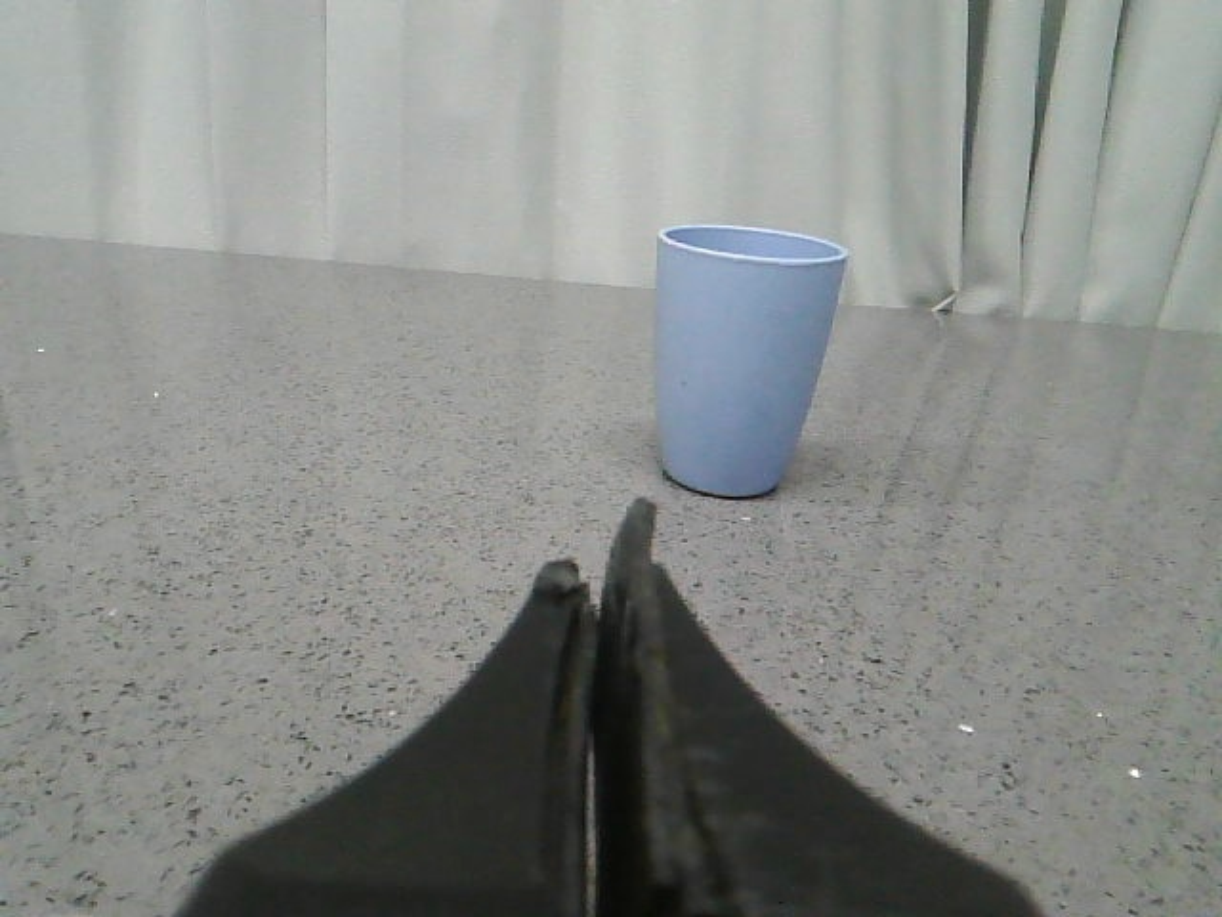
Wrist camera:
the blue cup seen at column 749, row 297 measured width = 6.8 cm
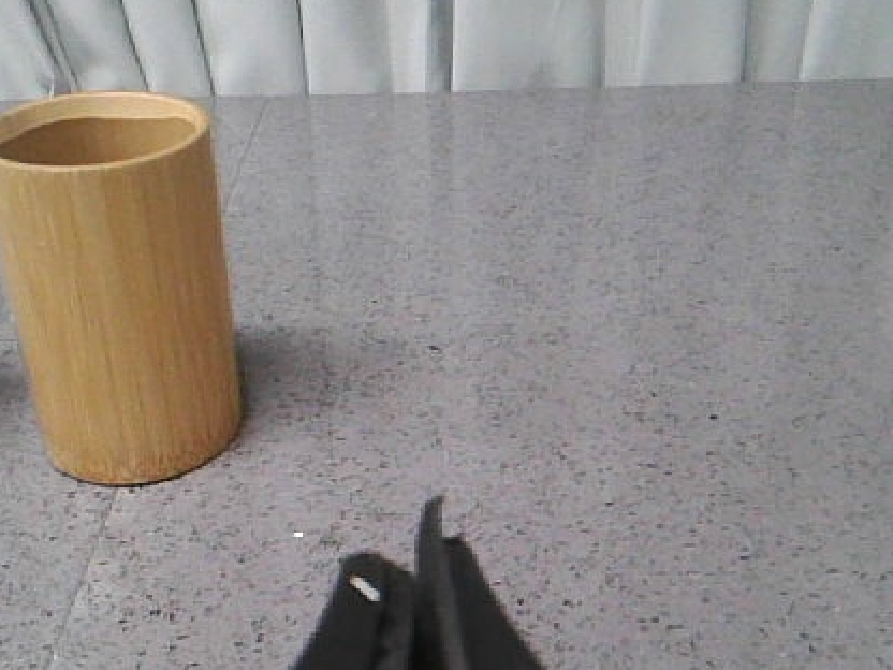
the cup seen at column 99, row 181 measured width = 7.9 cm
